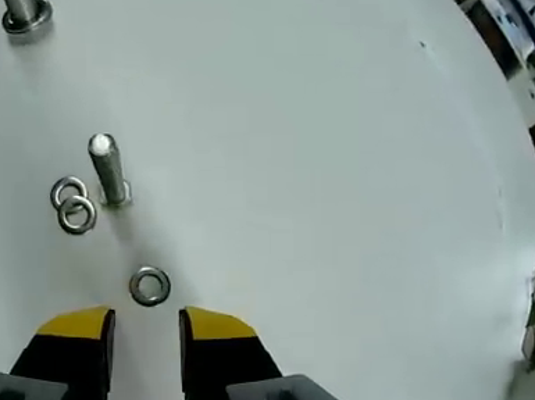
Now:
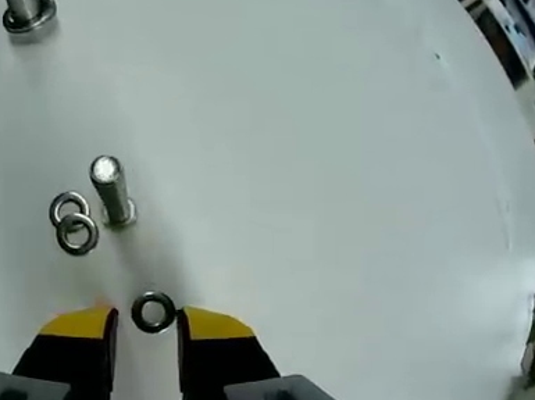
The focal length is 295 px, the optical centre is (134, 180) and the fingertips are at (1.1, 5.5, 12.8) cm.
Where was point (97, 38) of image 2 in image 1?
[91, 37]
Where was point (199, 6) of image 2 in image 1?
[187, 4]
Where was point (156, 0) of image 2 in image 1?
[145, 0]
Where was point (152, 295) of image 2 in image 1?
[149, 271]
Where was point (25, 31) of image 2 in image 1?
[23, 31]
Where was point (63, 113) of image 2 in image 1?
[59, 107]
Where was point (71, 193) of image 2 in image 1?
[70, 178]
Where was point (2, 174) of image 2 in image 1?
[3, 165]
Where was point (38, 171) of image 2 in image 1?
[35, 164]
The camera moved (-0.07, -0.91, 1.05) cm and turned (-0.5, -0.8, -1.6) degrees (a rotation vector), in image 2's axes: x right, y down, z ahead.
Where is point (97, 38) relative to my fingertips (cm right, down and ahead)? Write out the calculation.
Same point in image 1: (91, 37)
Lens distortion: too large to triangulate
Estimated depth ≈ 17.0 cm
Right of the camera ≈ -2.3 cm
Down from the camera ≈ -9.1 cm
From the fingertips = (right, down, depth) − fingertips = (-2.3, -9.1, 17.0) − (1.1, 5.5, 12.8) = (-3.4, -14.6, 4.2) cm
If I closed now, would that point be between the fingertips? no
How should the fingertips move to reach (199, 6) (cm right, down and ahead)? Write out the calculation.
Same point in image 1: (187, 4)
Lens distortion: too large to triangulate
Estimated depth ≈ 17.9 cm
Right of the camera ≈ 4.6 cm
Down from the camera ≈ -12.4 cm
From the fingertips = (right, down, depth) − fingertips = (4.6, -12.4, 17.9) − (1.1, 5.5, 12.8) = (3.5, -17.9, 5.1) cm
If I closed now, would that point be between the fingertips? no
